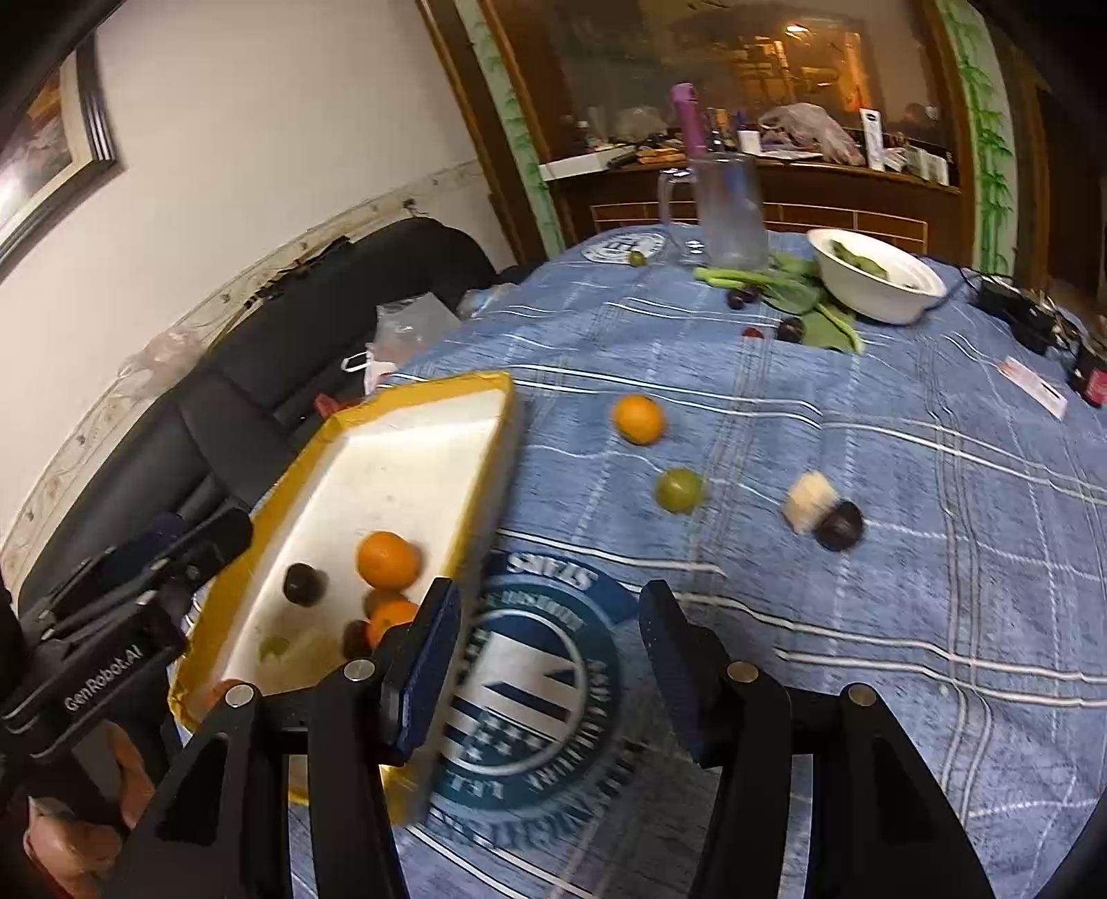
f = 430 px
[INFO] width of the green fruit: 1.1 inches
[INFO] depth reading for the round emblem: 6.9 inches
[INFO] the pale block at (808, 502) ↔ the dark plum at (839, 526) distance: 0.8 inches
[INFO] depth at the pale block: 7.0 inches
